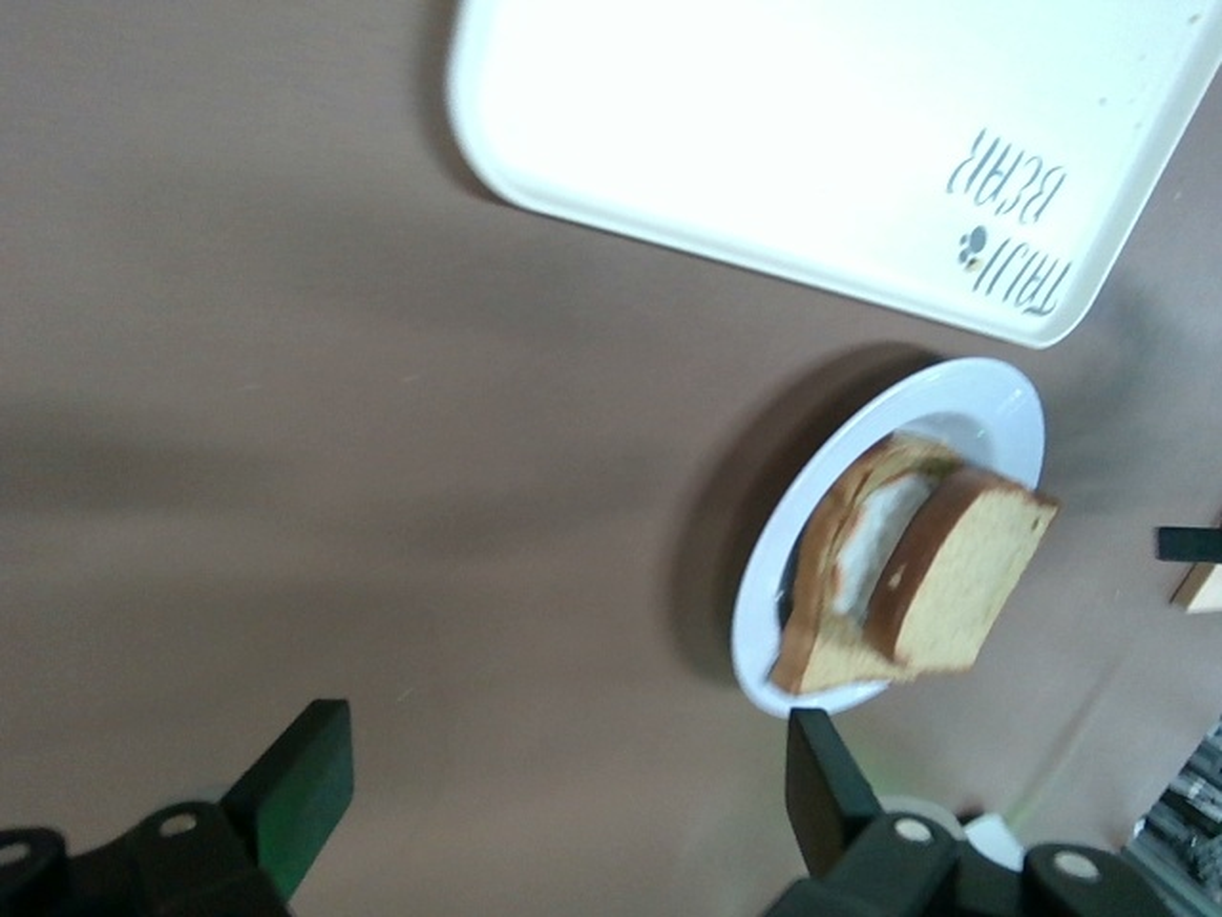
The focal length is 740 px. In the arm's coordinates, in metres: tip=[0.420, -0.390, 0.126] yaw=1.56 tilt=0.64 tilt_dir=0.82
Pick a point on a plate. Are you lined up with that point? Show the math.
Plate: at (978, 405)
Going straight down, the gripper lands at: (404, 481)
Gap right in the picture ≈ 0.278 m
Gap up in the picture ≈ -0.022 m (measured parallel to the ground, though from here the point appears above the landing spot)
Picture right, in the arm's axes = (cos(yaw), sin(yaw)) = (cos(1.56), sin(1.56)) = (0.011, 1.000)
Picture up, in the arm's axes = (-sin(yaw), cos(yaw)) = (-1.000, 0.011)
Move = gap right × picture right + gap up × picture up = 0.278 × (0.011, 1.000) + (-0.022) × (-1.000, 0.011) = (0.025, 0.278) m
Goal = tip + move = (0.420, -0.390) + (0.025, 0.278) = (0.445, -0.112) m
Length of the move = √(0.025² + 0.278²) = 0.279 m
Lined up (within 0.02 m)? 0.279 ≥ 0.02, so no
